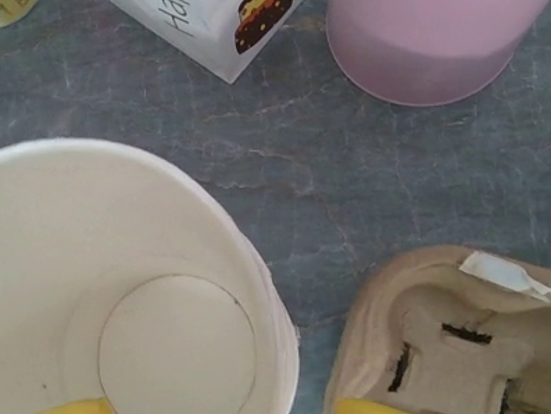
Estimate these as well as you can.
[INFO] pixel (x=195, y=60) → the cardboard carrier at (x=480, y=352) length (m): 0.22
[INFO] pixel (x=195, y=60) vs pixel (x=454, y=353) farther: pixel (x=195, y=60)
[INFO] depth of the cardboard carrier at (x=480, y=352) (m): 0.25
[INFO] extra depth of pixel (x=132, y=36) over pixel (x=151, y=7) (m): 0.05
